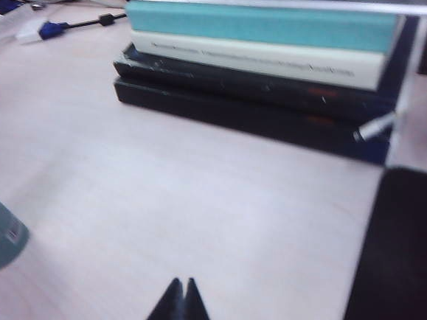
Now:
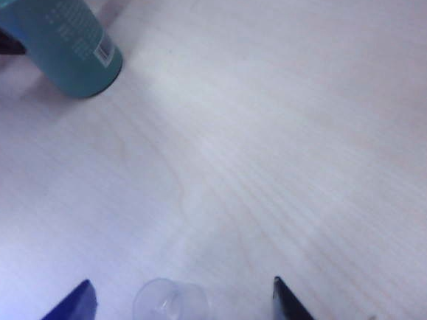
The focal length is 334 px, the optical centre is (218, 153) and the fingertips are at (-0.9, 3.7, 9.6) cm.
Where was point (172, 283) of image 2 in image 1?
out of view
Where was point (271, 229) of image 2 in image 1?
out of view
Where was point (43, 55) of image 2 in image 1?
out of view
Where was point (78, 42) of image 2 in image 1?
out of view
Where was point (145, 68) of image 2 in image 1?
[49, 239]
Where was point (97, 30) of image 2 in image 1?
[8, 218]
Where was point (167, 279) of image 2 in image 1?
out of view
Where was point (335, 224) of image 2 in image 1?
out of view
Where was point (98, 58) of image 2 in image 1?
[8, 239]
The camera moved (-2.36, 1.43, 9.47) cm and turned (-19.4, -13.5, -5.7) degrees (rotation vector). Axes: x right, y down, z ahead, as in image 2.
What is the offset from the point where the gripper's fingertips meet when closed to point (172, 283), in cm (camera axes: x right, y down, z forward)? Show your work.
In image 1: out of view, so can't triangulate
Estimated depth ≈ 14.6 cm
Right of the camera = (x - centre x) * depth / focal length = (172 - 218) * 14.6 / 334 = -2.0 cm
Down from the camera = (y - centre y) * depth / focal length = (283 - 153) * 14.6 / 334 = 5.7 cm
Offset = (right, down, depth) - fingertips = (-2.0, 5.7, 14.6) - (-0.9, 3.7, 9.6) = (-1.1, 2.0, 5.0) cm
Between the fingers? no
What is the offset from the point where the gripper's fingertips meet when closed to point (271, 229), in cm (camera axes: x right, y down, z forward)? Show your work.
In image 1: out of view, so can't triangulate
Estimated depth ≈ 14.4 cm
Right of the camera = (x - centre x) * depth / focal length = (271 - 218) * 14.4 / 334 = 2.3 cm
Down from the camera = (y - centre y) * depth / focal length = (229 - 153) * 14.4 / 334 = 3.3 cm
Offset = (right, down, depth) - fingertips = (2.3, 3.3, 14.4) - (-0.9, 3.7, 9.6) = (3.2, -0.4, 4.8) cm
Between the fingers? no
